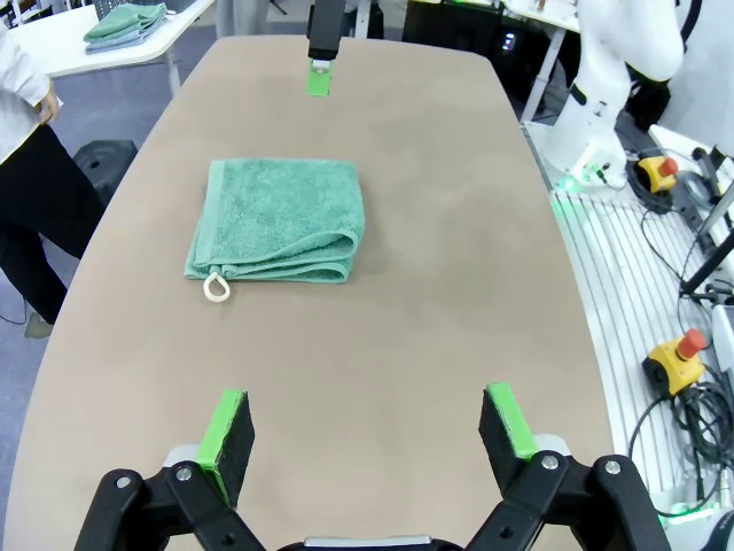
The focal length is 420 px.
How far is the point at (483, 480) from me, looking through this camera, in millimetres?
328
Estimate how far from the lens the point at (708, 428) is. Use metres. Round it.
0.50
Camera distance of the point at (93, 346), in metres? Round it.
0.36
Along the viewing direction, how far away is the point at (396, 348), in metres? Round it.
0.40
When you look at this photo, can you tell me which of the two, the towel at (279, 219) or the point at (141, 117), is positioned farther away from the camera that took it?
point at (141, 117)
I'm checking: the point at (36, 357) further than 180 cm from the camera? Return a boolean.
false
